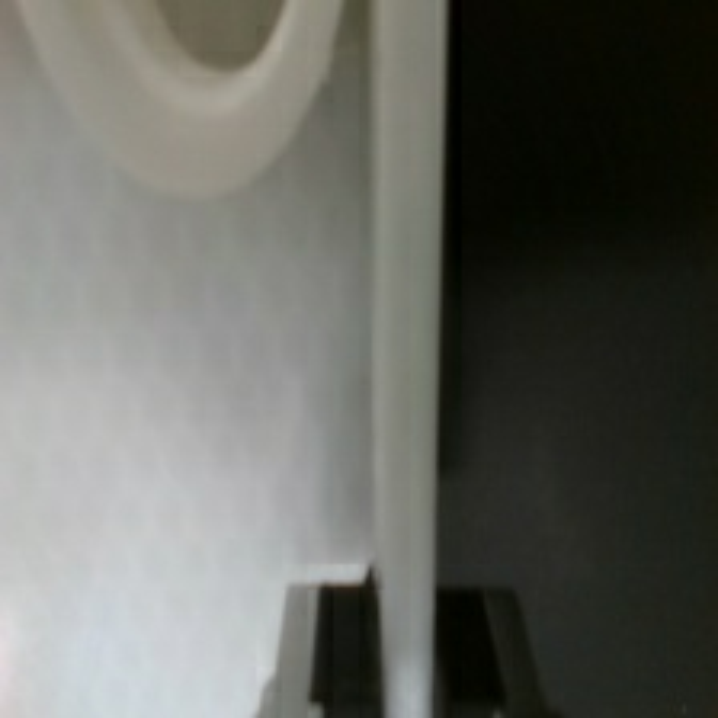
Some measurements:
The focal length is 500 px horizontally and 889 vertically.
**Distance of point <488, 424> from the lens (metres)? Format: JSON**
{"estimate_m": 0.11}

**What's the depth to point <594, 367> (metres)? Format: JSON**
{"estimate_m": 0.11}

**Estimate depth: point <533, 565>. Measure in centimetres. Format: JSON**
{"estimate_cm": 12}

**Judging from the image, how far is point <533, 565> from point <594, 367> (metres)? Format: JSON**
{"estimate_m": 0.03}

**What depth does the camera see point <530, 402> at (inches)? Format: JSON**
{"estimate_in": 4}

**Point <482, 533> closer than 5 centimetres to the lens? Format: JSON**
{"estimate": false}

